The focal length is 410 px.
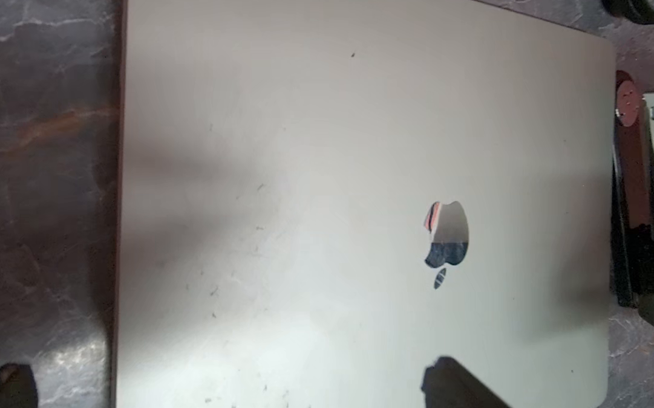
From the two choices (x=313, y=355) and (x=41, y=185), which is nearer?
(x=41, y=185)

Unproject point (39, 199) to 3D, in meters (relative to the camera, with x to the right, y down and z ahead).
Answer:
(-0.092, 0.000, 0.115)

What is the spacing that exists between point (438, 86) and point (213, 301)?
139 millimetres

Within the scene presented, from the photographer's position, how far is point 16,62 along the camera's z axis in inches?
4.14

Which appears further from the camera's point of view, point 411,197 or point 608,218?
point 608,218

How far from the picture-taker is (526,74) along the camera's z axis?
9.67 inches

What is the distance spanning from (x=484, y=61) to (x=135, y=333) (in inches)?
7.90

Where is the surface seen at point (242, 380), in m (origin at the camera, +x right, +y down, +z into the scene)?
(-0.033, 0.061, 0.158)

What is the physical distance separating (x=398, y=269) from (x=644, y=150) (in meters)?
0.22

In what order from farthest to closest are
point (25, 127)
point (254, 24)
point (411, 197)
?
1. point (411, 197)
2. point (254, 24)
3. point (25, 127)

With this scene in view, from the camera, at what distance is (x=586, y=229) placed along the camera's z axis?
0.979ft

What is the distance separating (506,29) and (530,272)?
0.412 ft

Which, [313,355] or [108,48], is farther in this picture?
[313,355]

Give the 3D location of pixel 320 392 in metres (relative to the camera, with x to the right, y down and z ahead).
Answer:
(-0.005, 0.071, 0.181)

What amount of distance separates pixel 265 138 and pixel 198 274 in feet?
0.17

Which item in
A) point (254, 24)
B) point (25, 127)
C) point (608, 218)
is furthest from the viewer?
point (608, 218)

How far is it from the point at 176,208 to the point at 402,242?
10.8 centimetres

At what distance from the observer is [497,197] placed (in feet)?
0.79

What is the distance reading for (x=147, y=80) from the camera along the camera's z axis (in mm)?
121

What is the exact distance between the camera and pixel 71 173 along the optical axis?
120 millimetres

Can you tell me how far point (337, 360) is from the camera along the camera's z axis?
7.30 inches

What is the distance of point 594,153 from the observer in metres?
0.30

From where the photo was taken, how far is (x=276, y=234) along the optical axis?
160mm
